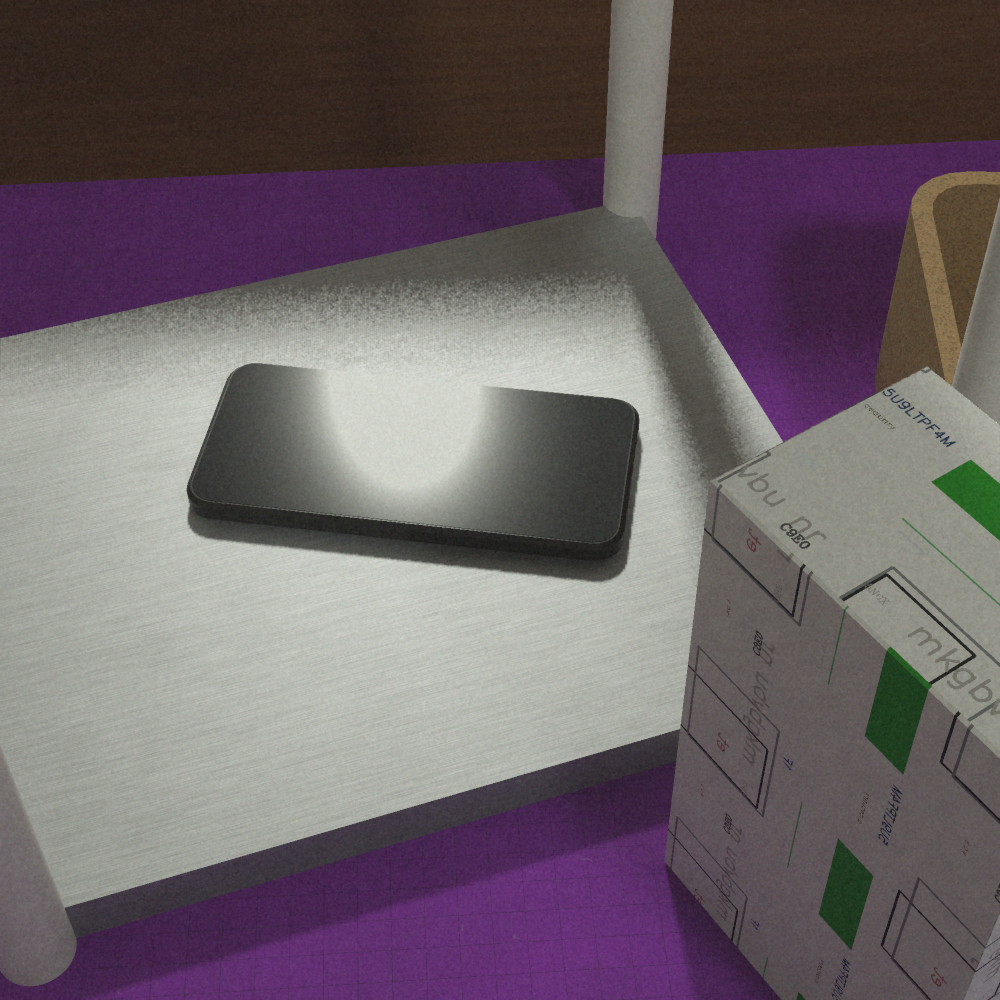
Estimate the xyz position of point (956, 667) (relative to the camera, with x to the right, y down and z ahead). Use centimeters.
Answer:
(8.9, 3.2, 33.2)

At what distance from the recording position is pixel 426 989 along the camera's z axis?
458 millimetres

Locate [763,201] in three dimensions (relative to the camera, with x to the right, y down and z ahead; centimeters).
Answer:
(10.6, -12.0, 68.6)

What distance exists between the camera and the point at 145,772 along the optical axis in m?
0.49

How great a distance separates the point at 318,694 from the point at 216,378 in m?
0.14

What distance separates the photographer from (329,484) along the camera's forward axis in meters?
0.55

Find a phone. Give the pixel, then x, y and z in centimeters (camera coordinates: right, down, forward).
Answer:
(419, 461), at (-2.6, -1.2, 55.6)

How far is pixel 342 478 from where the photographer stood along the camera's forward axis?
1.808 feet

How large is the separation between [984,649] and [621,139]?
0.34 meters

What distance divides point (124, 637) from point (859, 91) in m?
0.56

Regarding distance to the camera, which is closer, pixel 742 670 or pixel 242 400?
pixel 742 670

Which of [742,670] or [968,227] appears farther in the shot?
[968,227]

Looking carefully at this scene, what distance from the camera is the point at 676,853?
0.47 metres

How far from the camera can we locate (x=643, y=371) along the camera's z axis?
1.954 feet

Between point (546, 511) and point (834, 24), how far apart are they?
1.479ft

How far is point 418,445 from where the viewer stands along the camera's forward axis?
0.56m

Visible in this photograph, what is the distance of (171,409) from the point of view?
1.919 feet

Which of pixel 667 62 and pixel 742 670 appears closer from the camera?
pixel 742 670
